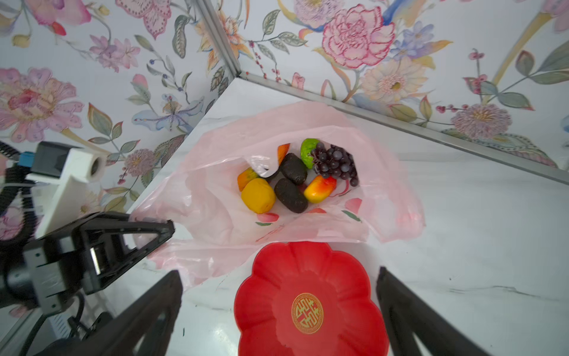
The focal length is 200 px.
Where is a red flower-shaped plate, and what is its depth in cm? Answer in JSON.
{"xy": [305, 309], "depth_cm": 37.9}
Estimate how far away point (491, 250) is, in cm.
35.1
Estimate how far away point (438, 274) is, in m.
0.35
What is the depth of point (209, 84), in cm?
70.3
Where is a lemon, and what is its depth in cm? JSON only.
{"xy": [257, 194], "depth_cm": 43.7}
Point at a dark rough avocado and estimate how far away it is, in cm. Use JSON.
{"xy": [293, 168], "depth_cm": 46.0}
